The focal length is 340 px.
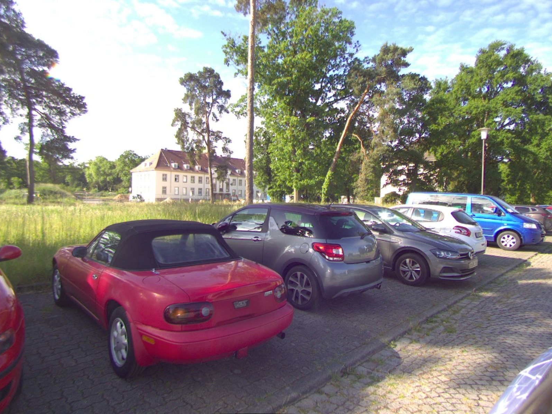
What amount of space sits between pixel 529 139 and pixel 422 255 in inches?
2722

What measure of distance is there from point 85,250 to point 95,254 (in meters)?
0.15

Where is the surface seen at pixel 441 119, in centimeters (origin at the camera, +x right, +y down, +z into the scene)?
(2782, -1412, 5928)

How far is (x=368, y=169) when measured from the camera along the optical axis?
41.7 meters

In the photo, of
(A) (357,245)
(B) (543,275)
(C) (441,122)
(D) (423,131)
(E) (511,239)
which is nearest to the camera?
(A) (357,245)

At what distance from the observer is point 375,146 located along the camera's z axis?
4430 cm

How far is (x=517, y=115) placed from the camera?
5136 centimetres

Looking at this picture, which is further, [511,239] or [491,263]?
[511,239]

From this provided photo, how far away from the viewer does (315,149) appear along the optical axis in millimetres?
42833

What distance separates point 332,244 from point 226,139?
51255 millimetres

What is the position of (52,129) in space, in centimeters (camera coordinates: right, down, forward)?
(-2658, -886, 3905)

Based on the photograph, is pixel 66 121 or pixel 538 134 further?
pixel 538 134

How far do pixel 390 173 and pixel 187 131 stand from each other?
31856mm

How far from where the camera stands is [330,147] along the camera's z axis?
4402 centimetres

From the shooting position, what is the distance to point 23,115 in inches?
1372

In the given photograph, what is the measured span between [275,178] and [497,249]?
60464 millimetres

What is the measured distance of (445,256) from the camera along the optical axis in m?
6.34

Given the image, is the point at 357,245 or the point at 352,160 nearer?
the point at 357,245

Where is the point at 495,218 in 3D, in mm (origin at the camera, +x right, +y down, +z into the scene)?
(7946, 403, 12917)

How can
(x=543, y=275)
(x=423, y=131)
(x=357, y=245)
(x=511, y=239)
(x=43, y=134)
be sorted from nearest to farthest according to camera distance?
(x=357, y=245) → (x=543, y=275) → (x=511, y=239) → (x=43, y=134) → (x=423, y=131)

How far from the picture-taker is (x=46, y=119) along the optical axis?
3883 cm

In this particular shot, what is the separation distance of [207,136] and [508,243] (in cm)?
4659

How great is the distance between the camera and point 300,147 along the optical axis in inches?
1710
